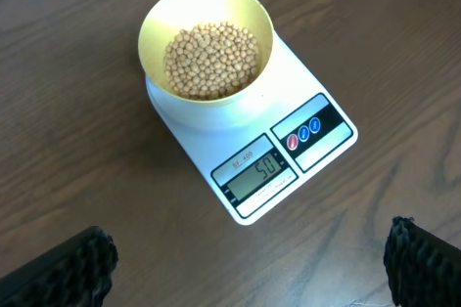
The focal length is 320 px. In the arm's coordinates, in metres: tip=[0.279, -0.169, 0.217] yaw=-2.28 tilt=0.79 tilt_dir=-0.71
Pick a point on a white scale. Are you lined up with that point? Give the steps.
White scale: at (259, 142)
Going straight down, the gripper lands at: (248, 242)
Offset right in the image ≈ 0.010 m
Offset up in the image ≈ 0.093 m
Image right, in the arm's axes = (cos(yaw), sin(yaw)) = (cos(-2.28), sin(-2.28)) = (-0.651, -0.759)
Image up, in the arm's axes = (-sin(yaw), cos(yaw)) = (0.759, -0.651)
Move = offset right × image right + offset up × image up = 0.010 × (-0.651, -0.759) + 0.093 × (0.759, -0.651) = (0.064, -0.068) m
Target = tip + move = (0.279, -0.169) + (0.064, -0.068) = (0.343, -0.237) m
Length of the move = √(0.064² + (-0.068)²) = 0.093 m
Lined up (within 0.02 m)? 0.093 ≥ 0.02, so no
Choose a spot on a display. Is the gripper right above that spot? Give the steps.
Display: at (263, 169)
Going straight down, the gripper lands at: (248, 242)
Offset right in the image ≈ 0.014 m
Offset up in the image ≈ 0.066 m
Image right, in the arm's axes = (cos(yaw), sin(yaw)) = (cos(-2.28), sin(-2.28)) = (-0.651, -0.759)
Image up, in the arm's axes = (-sin(yaw), cos(yaw)) = (0.759, -0.651)
Move = offset right × image right + offset up × image up = 0.014 × (-0.651, -0.759) + 0.066 × (0.759, -0.651) = (0.041, -0.054) m
Target = tip + move = (0.279, -0.169) + (0.041, -0.054) = (0.320, -0.223) m
Length of the move = √(0.041² + (-0.054)²) = 0.068 m
Lined up (within 0.02 m)? 0.068 ≥ 0.02, so no
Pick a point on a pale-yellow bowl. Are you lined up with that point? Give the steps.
Pale-yellow bowl: at (203, 3)
Going straight down, the gripper lands at: (248, 242)
Offset right in the image ≈ -0.045 m
Offset up in the image ≈ 0.217 m
Image right, in the arm's axes = (cos(yaw), sin(yaw)) = (cos(-2.28), sin(-2.28)) = (-0.651, -0.759)
Image up, in the arm's axes = (-sin(yaw), cos(yaw)) = (0.759, -0.651)
Move = offset right × image right + offset up × image up = -0.045 × (-0.651, -0.759) + 0.217 × (0.759, -0.651) = (0.194, -0.107) m
Target = tip + move = (0.279, -0.169) + (0.194, -0.107) = (0.473, -0.276) m
Length of the move = √(0.194² + (-0.107)²) = 0.222 m
Lined up (within 0.02 m)? 0.222 ≥ 0.02, so no
